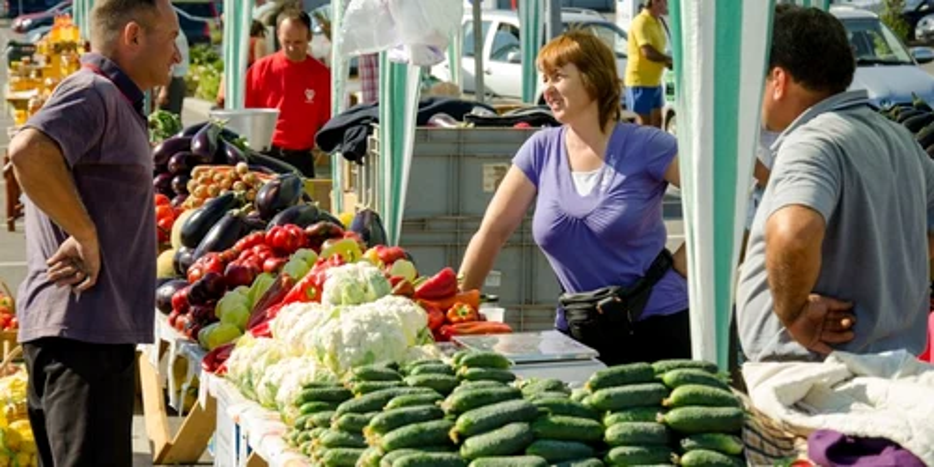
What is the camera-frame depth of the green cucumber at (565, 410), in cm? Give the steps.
Edges: (536, 406), (597, 413)
Real size parallel to the image plane: about 13.1 cm
Size in pixels = sqrt((597 - 536)^2 + (413 - 406)^2) = 61 px
Focal length: about 1680 px
Distance from the camera = focal length * real size / size in pixels = 1680 * 13.1 / 61 = 360.8 cm
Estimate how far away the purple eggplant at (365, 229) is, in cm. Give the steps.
Edges: (354, 215), (386, 243)
Real size parallel to the image plane: about 18.0 cm
Size in pixels = sqrt((386 - 354)^2 + (243 - 215)^2) = 43 px
Distance from the camera = focal length * real size / size in pixels = 1680 * 18.0 / 43 = 703.3 cm
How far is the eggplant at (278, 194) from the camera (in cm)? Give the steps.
Edges: (255, 208), (302, 181)
Real size parallel to the image plane: about 24.5 cm
Size in pixels = sqrt((302 - 255)^2 + (208 - 181)^2) = 54 px
Distance from the camera = focal length * real size / size in pixels = 1680 * 24.5 / 54 = 762.2 cm
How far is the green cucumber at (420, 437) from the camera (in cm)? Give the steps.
Edges: (380, 439), (449, 432)
Real size parallel to the image plane: about 14.8 cm
Size in pixels = sqrt((449 - 380)^2 + (439 - 432)^2) = 69 px
Distance from the camera = focal length * real size / size in pixels = 1680 * 14.8 / 69 = 360.3 cm
